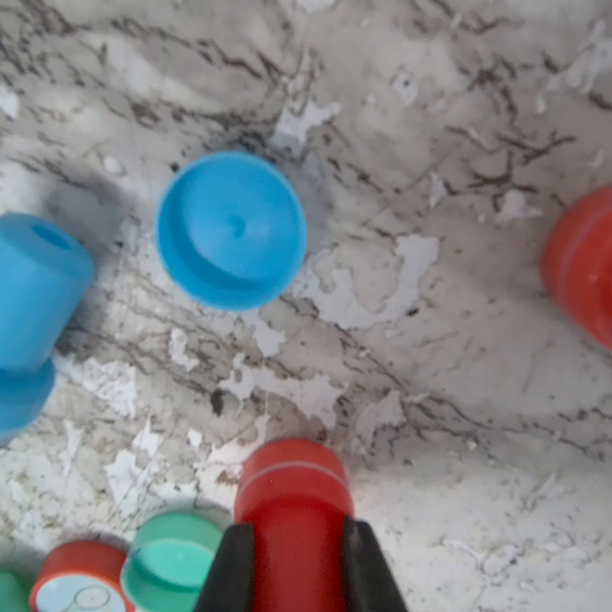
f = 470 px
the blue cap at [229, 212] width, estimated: 1.0 inches
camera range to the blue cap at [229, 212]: 3.4 inches
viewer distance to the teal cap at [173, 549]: 4.6 inches
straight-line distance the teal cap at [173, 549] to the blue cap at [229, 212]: 3.2 inches
